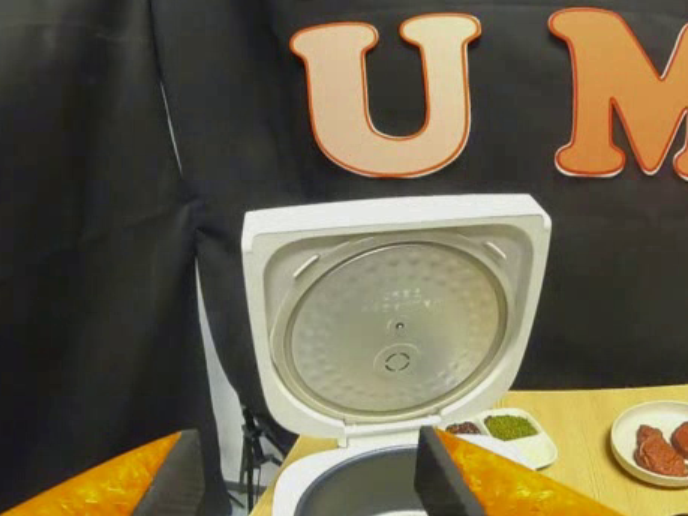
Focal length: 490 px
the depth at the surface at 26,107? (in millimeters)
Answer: Around 538 mm.
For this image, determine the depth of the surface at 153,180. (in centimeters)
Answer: Roughly 85.0 cm from the viewpoint.
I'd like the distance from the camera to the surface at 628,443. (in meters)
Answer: The camera is 0.537 m from the surface at 628,443.
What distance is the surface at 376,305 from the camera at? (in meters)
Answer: 0.372 m or so.
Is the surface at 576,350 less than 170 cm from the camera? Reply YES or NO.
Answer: YES
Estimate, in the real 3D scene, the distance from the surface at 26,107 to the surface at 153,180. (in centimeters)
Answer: Straight line: 33.2 cm.
